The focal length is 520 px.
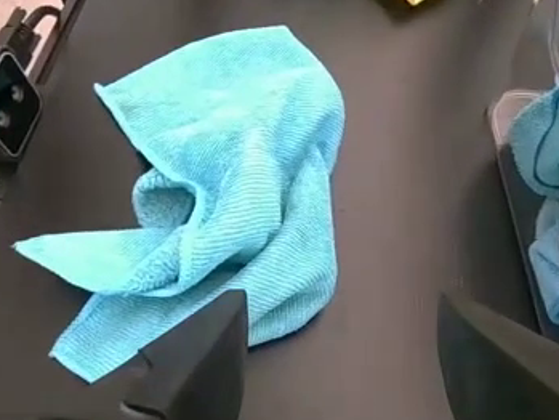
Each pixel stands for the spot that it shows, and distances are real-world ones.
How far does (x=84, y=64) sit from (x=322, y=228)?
0.627 ft

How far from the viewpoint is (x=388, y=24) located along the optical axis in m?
0.36

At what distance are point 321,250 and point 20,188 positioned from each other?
0.556 feet

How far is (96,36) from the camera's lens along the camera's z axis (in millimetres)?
345

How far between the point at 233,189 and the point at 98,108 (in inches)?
4.95

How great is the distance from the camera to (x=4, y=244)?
273 millimetres

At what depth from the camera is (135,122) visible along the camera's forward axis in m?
0.30

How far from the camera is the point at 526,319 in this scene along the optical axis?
0.864 feet

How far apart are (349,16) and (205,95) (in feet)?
0.42

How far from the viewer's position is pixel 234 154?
25.0cm

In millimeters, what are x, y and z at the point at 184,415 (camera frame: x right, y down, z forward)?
(-11, 25, 62)

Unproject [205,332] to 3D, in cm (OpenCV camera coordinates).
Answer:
(-1.1, 1.9, 8.2)

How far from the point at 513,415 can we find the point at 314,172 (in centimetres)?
20.3

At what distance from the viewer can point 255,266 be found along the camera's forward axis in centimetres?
24.1

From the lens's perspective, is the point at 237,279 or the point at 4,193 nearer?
the point at 237,279

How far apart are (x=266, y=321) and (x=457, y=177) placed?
0.15 meters

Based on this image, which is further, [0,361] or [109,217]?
[109,217]

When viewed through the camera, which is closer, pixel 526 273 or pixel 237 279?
pixel 237 279

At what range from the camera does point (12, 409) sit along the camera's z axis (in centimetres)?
23.5

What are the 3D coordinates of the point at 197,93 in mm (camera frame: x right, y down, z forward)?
(-48, -68, 310)

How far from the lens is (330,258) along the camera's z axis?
0.26 m
